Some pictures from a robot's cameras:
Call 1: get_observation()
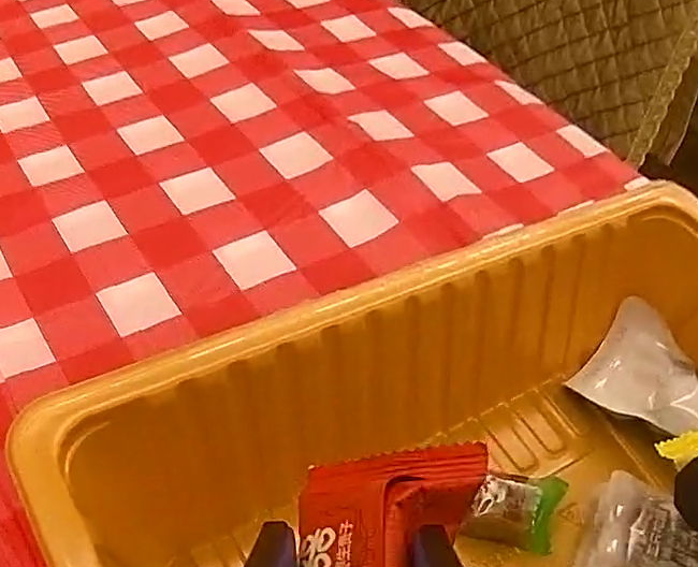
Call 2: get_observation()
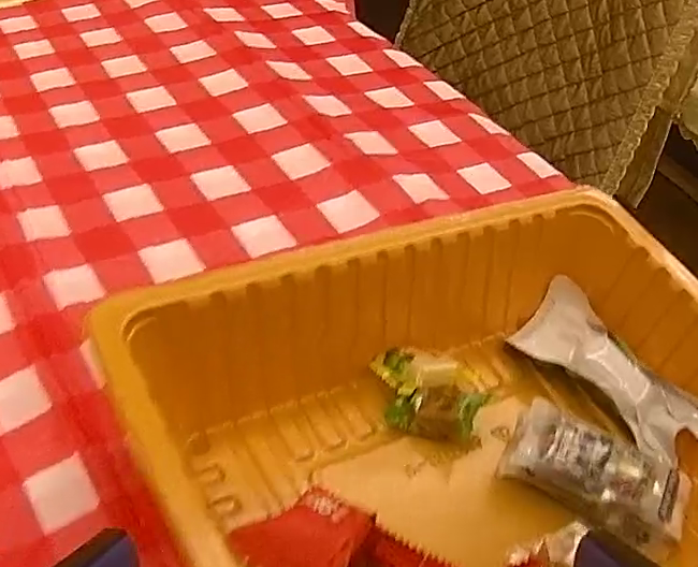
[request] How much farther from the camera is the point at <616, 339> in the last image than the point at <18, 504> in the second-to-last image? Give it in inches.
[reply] 5.3 in
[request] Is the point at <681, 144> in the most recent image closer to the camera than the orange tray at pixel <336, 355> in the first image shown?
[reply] No
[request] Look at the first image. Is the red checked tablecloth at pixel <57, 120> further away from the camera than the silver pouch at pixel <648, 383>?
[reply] Yes
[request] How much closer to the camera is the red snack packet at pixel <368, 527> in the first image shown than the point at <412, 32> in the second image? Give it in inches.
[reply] 38.9 in
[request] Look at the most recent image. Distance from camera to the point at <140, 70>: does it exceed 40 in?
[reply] No
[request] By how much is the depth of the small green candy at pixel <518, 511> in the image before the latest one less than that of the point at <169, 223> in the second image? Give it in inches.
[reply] 7.2 in
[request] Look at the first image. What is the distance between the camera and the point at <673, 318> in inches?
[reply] About 12.5 in
